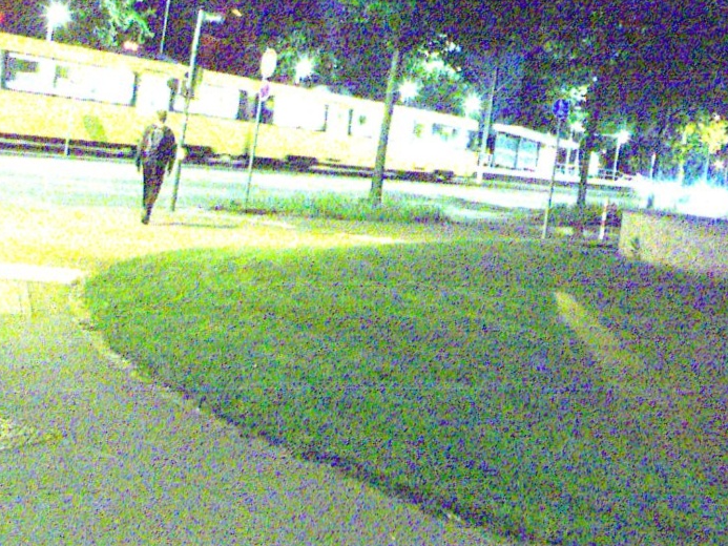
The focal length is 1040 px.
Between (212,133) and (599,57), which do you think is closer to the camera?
(599,57)

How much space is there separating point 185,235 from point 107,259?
374 centimetres

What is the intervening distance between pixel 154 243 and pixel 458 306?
6.82 metres

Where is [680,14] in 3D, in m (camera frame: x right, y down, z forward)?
(10.83, -8.56, 34.92)

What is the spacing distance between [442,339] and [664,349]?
1321mm

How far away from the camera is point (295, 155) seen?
144 ft

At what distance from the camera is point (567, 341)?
6.38m

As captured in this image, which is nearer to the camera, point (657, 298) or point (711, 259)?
point (657, 298)

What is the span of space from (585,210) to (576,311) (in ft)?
94.5

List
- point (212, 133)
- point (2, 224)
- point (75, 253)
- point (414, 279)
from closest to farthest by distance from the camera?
1. point (414, 279)
2. point (75, 253)
3. point (2, 224)
4. point (212, 133)

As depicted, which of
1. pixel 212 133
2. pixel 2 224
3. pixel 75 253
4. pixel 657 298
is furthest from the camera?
pixel 212 133

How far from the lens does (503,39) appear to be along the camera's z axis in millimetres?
25147

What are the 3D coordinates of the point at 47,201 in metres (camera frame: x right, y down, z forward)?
(-5.98, -1.32, 19.53)

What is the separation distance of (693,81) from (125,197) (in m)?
28.0

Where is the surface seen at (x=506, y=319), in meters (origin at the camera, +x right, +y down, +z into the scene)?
(0.92, 0.28, 6.77)

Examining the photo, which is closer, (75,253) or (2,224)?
(75,253)

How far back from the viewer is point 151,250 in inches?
476

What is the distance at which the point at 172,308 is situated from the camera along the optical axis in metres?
7.67

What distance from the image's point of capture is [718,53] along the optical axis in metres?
40.9

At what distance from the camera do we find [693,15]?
36.3 m

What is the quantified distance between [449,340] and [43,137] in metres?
29.2

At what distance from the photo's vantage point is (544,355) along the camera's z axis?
6.15 m

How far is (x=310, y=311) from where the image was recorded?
730cm
